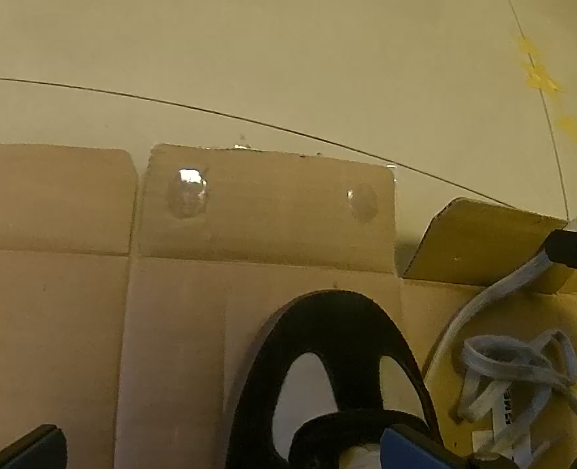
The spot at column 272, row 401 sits 19.3cm from the camera.
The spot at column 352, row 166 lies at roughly 28.9cm from the camera.
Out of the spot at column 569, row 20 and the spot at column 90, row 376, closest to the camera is the spot at column 90, row 376.
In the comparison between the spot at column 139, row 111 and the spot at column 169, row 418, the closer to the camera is the spot at column 169, row 418.
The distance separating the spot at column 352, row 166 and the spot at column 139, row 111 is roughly 14.6cm.
